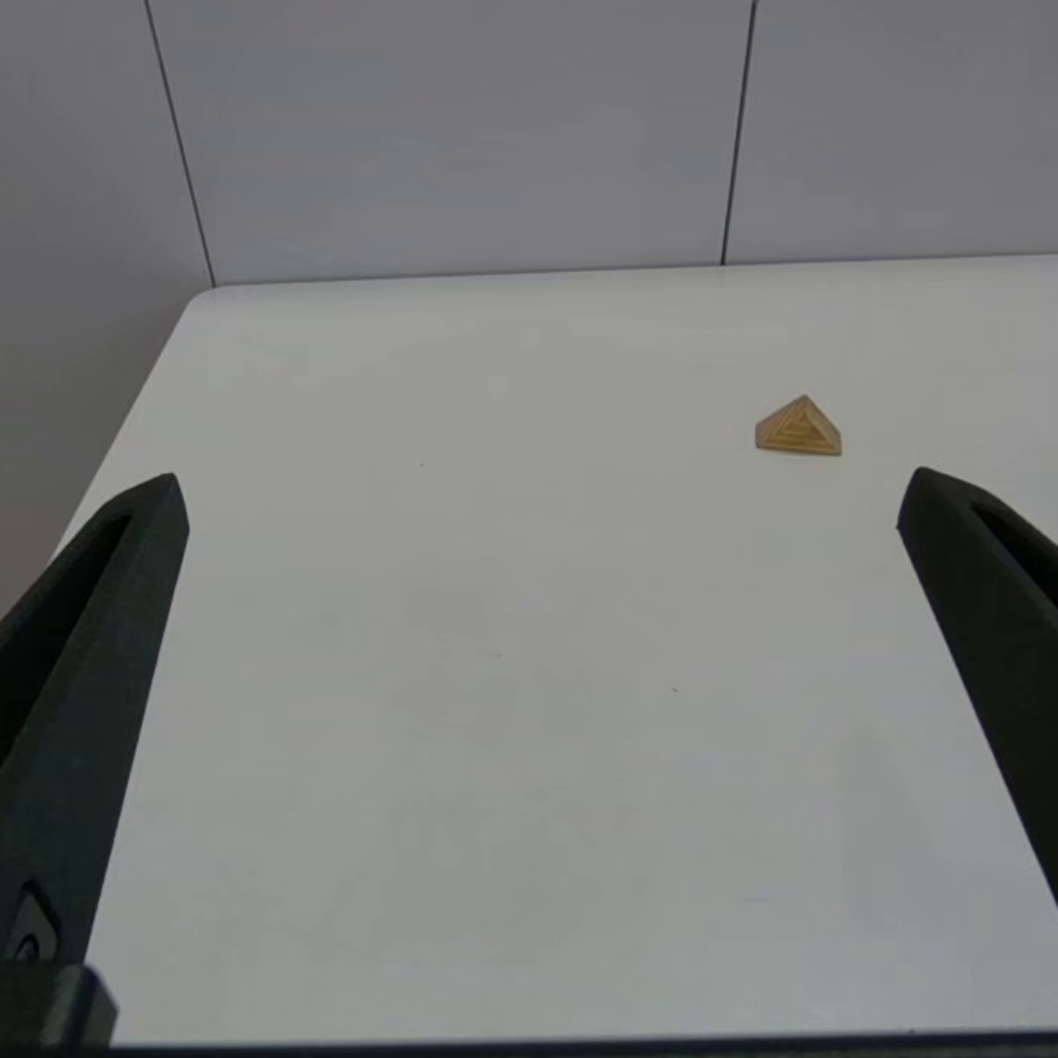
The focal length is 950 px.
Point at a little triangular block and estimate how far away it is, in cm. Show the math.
Pixel: (798, 431)
Edges: (762, 421), (835, 426)
Span in pixels = √((835 − 762)² + (426 − 421)²) = 73 px
Actual span ≈ 4.1 cm
Depth = focal length × actual span / span in pixels = 950 × 4.1 / 73 = 53.4 cm
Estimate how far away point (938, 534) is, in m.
0.112
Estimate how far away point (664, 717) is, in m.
0.401
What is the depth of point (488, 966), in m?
0.324
